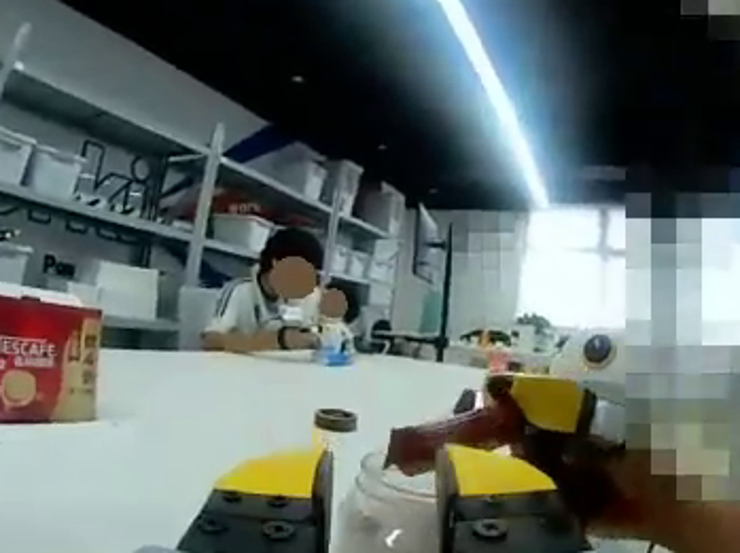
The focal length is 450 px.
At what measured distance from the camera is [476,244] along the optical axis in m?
5.286

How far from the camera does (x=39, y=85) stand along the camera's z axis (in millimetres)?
1676

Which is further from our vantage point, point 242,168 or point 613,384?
point 242,168

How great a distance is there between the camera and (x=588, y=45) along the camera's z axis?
238.0 centimetres

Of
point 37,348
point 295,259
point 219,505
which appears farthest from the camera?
point 295,259

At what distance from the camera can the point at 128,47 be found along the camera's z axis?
2564 mm

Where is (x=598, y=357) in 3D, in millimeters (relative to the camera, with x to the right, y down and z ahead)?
(164, 61, 292)

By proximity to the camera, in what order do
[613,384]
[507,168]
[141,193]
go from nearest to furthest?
[613,384]
[141,193]
[507,168]

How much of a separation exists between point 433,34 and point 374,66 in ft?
2.010

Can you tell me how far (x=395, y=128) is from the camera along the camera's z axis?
4.116m

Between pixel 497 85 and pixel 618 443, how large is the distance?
297.4 centimetres

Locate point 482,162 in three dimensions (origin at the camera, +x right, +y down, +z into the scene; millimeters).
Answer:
(1227, -1250, 4706)

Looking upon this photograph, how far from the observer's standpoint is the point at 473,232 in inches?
210.01

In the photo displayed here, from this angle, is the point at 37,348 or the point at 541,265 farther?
the point at 541,265

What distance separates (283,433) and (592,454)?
0.582 meters

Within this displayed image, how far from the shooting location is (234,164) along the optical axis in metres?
2.936

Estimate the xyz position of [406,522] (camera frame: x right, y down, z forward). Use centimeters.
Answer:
(1.2, 9.2, 15.0)

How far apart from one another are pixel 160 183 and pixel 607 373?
3.288m

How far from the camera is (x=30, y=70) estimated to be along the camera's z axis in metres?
1.542

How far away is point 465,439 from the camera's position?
0.179 meters

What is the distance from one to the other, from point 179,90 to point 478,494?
3.666m

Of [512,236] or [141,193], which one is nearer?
[141,193]

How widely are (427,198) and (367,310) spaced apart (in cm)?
178.3
